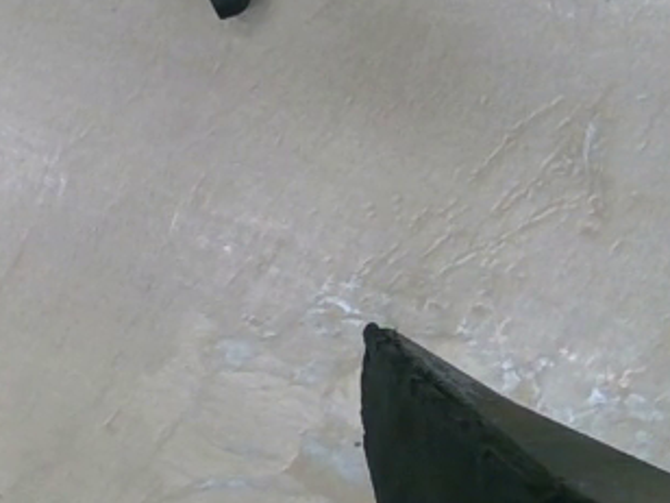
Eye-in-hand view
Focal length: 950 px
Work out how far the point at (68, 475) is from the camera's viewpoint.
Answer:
29.1 cm
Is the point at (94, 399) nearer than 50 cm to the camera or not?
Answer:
yes
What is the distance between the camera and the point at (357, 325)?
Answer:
27.0 cm
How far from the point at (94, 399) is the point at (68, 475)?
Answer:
2.9 cm
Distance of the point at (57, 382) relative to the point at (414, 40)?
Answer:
14.4 cm
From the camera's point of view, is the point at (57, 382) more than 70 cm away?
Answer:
no
